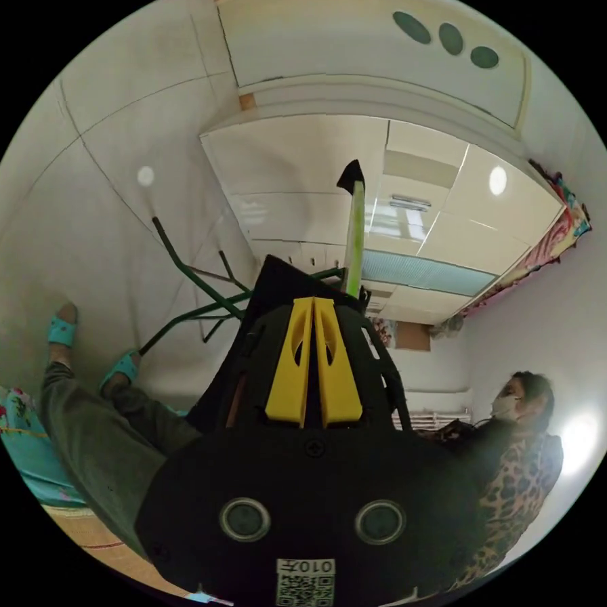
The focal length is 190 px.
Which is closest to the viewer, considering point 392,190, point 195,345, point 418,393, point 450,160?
point 450,160

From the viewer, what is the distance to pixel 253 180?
0.962 meters

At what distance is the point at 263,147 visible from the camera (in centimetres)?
75.9

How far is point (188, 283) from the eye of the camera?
3.366 feet

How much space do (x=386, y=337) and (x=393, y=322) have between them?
26.2cm

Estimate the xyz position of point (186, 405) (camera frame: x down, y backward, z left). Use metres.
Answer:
(0.713, -1.078, 0.822)

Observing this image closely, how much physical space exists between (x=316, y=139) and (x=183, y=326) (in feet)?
4.090

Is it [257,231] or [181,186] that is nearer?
[181,186]

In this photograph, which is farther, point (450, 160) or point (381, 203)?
point (381, 203)

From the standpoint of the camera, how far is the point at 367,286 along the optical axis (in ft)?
6.077

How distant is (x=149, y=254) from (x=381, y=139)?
1.197 meters

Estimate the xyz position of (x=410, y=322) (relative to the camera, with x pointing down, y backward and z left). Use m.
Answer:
(0.299, -2.680, -1.668)

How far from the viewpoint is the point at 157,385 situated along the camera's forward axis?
0.835 metres

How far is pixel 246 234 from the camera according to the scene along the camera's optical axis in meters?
1.453

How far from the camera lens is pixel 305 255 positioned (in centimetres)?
157.8

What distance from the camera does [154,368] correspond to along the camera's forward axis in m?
0.821

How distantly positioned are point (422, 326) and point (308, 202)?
2.586 meters

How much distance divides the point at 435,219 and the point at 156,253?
5.116 ft

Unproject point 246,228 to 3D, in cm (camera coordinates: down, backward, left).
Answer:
(-57.9, -137.6, 44.5)

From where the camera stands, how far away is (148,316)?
0.768 metres

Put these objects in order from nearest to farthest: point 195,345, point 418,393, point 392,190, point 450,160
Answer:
1. point 450,160
2. point 392,190
3. point 195,345
4. point 418,393

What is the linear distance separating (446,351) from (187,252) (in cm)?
348.7

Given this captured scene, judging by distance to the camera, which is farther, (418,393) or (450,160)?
(418,393)
